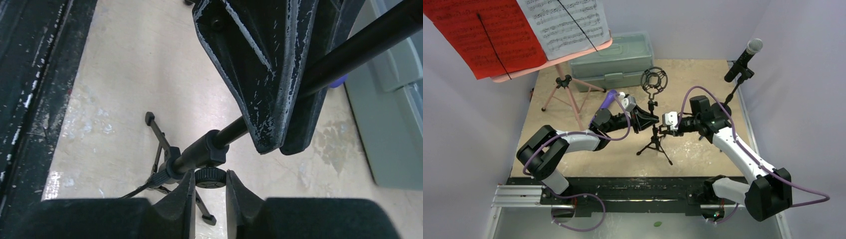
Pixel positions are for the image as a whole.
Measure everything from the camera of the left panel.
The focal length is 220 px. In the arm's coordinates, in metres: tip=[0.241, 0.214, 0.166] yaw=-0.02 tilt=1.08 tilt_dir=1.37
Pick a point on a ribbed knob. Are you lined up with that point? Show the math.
Ribbed knob: pixel (210, 179)
Where the gripper would land if it went straight down: (173, 184)
Offset right in the picture: about -0.007 m, after correcting for the viewing angle (in raw pixels, the point is right of the landing spot)
Offset up in the picture: about -0.004 m
Picture right, in the arm's axes = (cos(yaw), sin(yaw)) = (cos(-0.02), sin(-0.02)) = (1.000, -0.020)
Picture up, in the arm's axes = (-sin(yaw), cos(yaw)) = (0.020, 1.000)
Move = offset right * picture right + offset up * picture up = -0.007 * (1.000, -0.020) + (-0.004) * (0.020, 1.000) = (-0.007, -0.004) m
New position = tip + move = (0.241, 0.214) + (-0.007, -0.004) = (0.234, 0.210) m
Length of the move = sqrt((-0.007)^2 + (-0.004)^2) = 0.008 m
Lined up (within 0.02 m)? 0.008 < 0.02, so yes
